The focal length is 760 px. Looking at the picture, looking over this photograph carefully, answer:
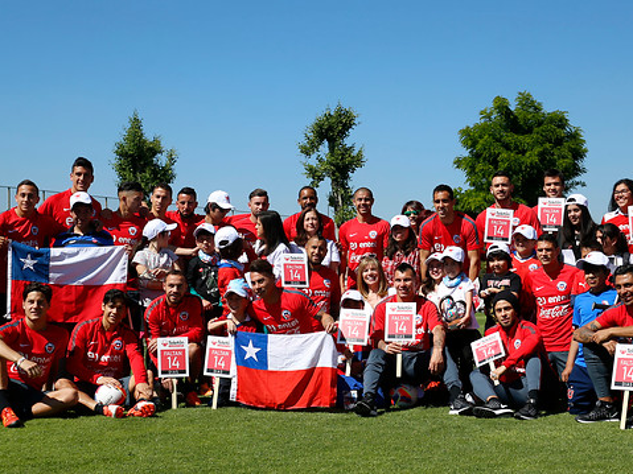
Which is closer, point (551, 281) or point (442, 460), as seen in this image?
point (442, 460)

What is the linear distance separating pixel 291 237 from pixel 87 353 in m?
3.23

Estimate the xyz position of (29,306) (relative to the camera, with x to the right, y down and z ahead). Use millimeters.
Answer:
(-2802, 686, 7618)

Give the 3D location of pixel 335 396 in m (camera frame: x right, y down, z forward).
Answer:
(0.20, 1.69, 8.04)

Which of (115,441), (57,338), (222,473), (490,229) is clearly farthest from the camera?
(490,229)

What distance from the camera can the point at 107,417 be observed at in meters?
7.52

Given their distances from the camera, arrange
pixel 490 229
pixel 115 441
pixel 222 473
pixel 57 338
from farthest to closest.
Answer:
pixel 490 229, pixel 57 338, pixel 115 441, pixel 222 473

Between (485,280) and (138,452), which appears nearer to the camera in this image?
(138,452)

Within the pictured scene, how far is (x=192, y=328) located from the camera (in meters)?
8.58

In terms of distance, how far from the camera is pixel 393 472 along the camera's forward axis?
515 cm

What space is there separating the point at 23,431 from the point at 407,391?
3798mm

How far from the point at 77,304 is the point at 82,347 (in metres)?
1.13

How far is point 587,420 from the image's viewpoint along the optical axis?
6882mm

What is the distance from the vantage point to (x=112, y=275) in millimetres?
8987

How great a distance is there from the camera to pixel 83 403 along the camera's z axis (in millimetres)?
7740

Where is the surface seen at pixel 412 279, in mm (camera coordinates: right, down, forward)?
(1025, 449, 8042)

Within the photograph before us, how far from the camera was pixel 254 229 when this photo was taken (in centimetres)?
1052

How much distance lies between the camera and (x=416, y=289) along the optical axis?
9119 millimetres

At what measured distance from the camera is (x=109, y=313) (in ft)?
26.4

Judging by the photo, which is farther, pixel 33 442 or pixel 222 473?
pixel 33 442

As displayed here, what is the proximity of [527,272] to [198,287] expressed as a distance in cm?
381

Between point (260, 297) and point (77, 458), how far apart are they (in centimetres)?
301

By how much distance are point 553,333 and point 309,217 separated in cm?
330
